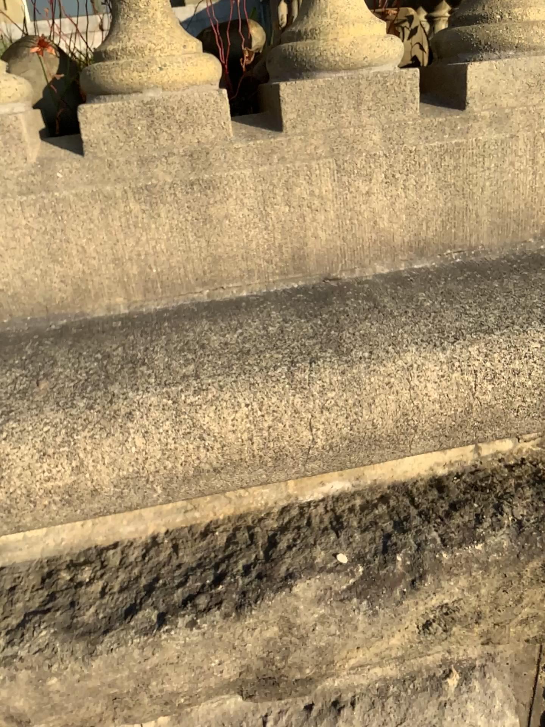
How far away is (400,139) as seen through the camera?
82cm

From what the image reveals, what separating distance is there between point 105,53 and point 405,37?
0.55 m

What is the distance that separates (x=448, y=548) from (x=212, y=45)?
2.76 feet

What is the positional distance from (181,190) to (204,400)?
29 centimetres

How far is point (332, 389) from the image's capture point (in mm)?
671

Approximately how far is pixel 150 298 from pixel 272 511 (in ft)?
1.12

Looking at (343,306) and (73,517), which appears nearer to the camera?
(73,517)

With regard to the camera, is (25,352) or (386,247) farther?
(386,247)

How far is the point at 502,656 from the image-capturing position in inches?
42.5

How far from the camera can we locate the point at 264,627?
0.76m

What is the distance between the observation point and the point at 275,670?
2.71 ft

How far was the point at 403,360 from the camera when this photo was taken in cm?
69

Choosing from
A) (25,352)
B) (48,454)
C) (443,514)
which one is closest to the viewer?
(48,454)

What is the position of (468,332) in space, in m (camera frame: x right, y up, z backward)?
(0.23, 0.03, -0.72)

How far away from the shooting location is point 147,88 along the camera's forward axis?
762 millimetres

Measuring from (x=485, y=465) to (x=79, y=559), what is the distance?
1.90 ft

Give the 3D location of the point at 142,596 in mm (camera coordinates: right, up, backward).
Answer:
(-157, -292, -739)

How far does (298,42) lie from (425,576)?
0.71 m

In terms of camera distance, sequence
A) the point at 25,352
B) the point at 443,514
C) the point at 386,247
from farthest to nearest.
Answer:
the point at 386,247 → the point at 443,514 → the point at 25,352

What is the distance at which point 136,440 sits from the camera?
644 millimetres

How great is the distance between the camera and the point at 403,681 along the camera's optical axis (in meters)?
1.05

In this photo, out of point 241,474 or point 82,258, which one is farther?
point 82,258

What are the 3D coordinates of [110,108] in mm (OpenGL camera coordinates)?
(-202, 311, -765)
